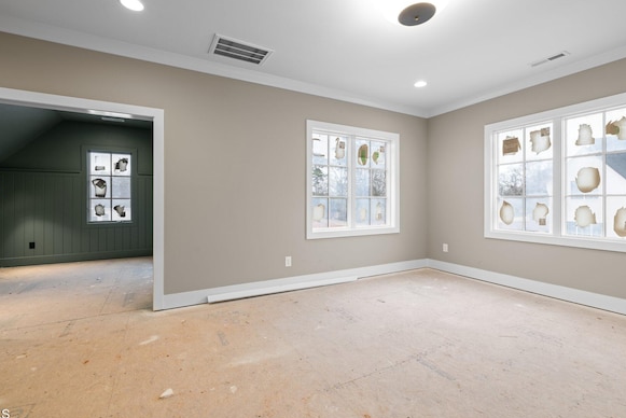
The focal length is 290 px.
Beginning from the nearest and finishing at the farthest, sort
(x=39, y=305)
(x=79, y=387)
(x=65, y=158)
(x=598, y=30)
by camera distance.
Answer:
1. (x=79, y=387)
2. (x=598, y=30)
3. (x=39, y=305)
4. (x=65, y=158)

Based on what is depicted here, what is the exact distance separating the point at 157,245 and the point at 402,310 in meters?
2.71

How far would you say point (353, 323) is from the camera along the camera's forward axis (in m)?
2.83

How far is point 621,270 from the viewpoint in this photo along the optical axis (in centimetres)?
304

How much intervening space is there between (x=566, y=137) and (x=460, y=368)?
3.19m

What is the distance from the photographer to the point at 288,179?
391cm

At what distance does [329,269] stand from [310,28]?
2.98m

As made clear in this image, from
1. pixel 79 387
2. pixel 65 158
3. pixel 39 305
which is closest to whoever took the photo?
pixel 79 387

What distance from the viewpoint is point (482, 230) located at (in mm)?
4340

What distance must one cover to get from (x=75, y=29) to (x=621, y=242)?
584cm

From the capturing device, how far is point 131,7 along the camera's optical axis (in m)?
2.45

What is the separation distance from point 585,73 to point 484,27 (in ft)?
5.38

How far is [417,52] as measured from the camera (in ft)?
10.2

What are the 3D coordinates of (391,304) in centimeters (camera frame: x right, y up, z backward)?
(90, -109, -336)

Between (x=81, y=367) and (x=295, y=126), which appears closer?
(x=81, y=367)

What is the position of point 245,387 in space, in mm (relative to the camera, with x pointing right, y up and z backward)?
(-425, -1121, -1875)

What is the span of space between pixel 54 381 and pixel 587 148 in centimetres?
535

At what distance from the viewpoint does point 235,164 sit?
11.7ft

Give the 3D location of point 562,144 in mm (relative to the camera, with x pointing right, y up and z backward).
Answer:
(3034, 778, -3498)

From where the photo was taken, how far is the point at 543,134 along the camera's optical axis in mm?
3699

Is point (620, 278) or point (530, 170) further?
point (530, 170)

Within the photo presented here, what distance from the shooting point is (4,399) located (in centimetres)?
177

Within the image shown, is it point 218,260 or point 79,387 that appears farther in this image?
point 218,260
